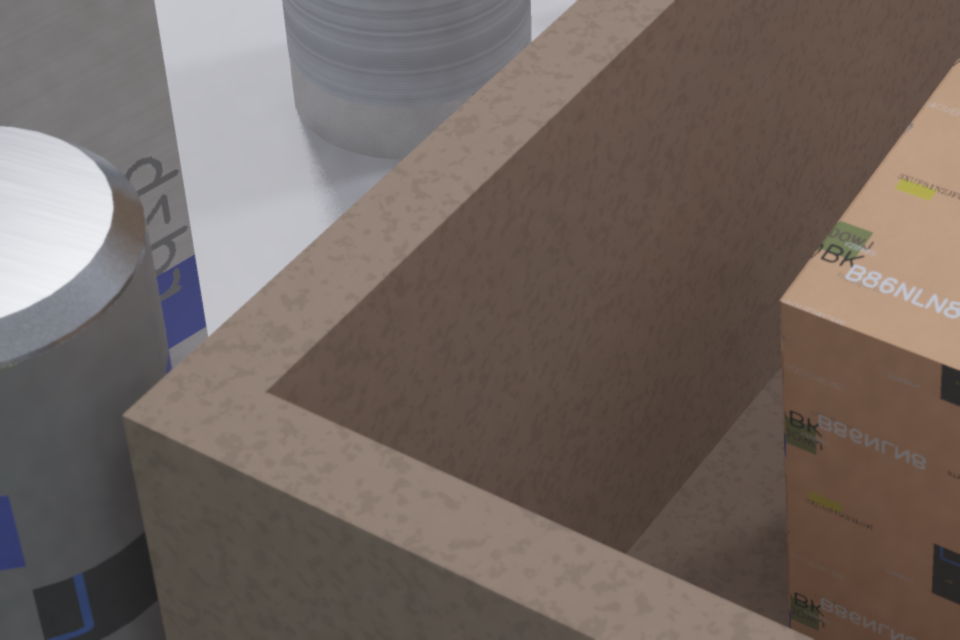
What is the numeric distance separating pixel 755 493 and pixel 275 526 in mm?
172

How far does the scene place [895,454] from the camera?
1.237ft

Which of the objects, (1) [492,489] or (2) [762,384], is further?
(2) [762,384]

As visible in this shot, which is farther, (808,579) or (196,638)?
(808,579)

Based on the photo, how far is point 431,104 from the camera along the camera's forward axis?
0.544 m

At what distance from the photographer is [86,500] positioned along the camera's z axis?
1.098 feet

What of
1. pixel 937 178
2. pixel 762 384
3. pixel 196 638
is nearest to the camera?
pixel 196 638

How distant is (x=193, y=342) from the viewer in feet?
1.632

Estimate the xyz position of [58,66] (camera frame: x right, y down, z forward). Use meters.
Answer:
(-0.077, -0.046, 0.435)

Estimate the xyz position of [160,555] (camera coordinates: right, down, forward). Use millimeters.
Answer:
(-45, 33, 335)

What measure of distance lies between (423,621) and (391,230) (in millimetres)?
66

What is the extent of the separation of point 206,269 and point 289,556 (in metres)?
0.220

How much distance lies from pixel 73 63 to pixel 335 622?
158mm

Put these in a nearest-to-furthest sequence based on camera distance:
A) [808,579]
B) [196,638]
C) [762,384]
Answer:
[196,638], [808,579], [762,384]

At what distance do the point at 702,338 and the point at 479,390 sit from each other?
0.084m

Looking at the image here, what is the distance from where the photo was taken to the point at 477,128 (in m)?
0.363

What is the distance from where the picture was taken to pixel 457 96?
54.5cm

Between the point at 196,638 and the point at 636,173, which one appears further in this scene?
the point at 636,173

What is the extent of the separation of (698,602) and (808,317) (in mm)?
88

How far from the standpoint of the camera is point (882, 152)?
49.8 centimetres

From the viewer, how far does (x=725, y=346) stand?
0.460 m

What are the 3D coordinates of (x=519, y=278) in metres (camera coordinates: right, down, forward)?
(0.006, -0.007, 0.374)

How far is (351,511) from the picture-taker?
0.994 ft
